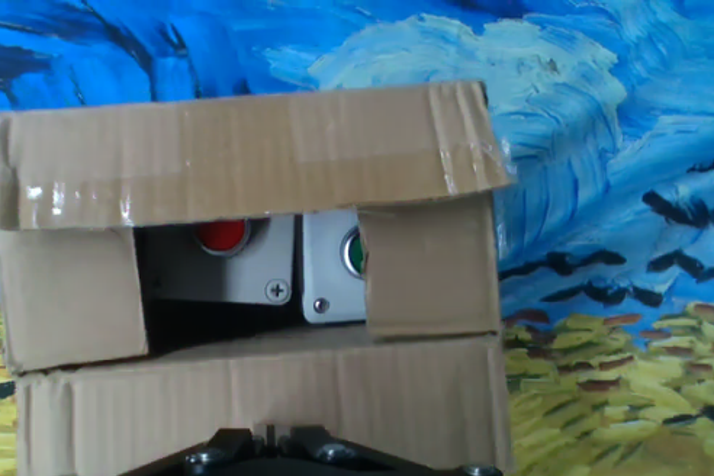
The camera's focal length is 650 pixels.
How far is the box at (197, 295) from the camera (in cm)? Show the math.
Physical size ≈ 20.3 cm
Edge pixels: (3, 313), (496, 269)
Apparent size = sqrt((496 - 3)^2 + (313 - 269)^2) = 495 px
Depth = focal length * physical size / apparent size = 650 * 20.3 / 495 = 26.7 cm
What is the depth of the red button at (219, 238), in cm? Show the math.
Physical size ≈ 2.4 cm
Edge pixels: (198, 238), (247, 238)
Apparent size = 247 - 198 = 49 px
Depth = focal length * physical size / apparent size = 650 * 2.4 / 49 = 31.8 cm
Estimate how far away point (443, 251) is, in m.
0.274
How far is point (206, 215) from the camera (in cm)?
25.7
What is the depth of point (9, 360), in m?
0.264
